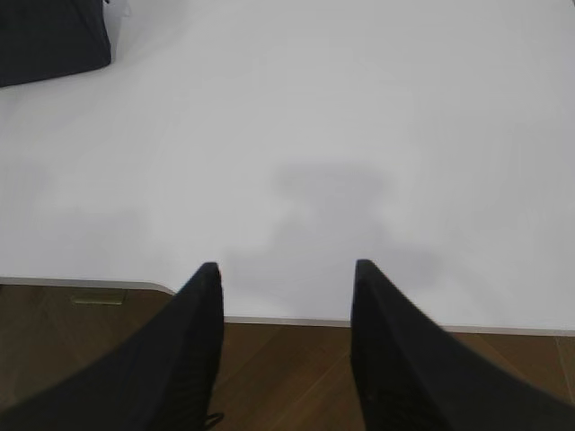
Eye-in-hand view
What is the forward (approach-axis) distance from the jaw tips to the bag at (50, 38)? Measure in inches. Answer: The bag at (50, 38): 14.7 in.
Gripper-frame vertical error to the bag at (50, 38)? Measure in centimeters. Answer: Move the gripper 3.7 cm up.
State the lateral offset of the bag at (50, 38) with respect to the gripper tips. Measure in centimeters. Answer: Looks like 22.4 cm to the left.
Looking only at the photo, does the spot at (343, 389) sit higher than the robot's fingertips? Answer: No.
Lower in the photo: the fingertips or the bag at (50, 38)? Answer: In the photo, the fingertips appear lower than the bag at (50, 38).
